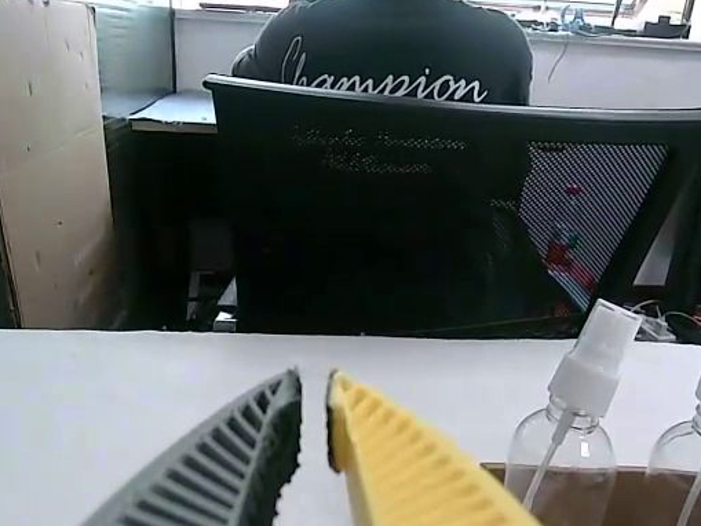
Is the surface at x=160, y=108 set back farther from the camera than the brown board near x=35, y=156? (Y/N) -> Y
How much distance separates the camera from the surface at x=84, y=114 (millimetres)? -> It's roughly 1501 mm from the lens.
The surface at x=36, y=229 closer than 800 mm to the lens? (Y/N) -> N
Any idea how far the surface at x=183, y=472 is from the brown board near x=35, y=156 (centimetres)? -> I get 132.9 cm.
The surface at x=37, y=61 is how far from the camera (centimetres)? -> Roughly 123.7 cm.
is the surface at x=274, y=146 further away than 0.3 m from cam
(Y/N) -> Y
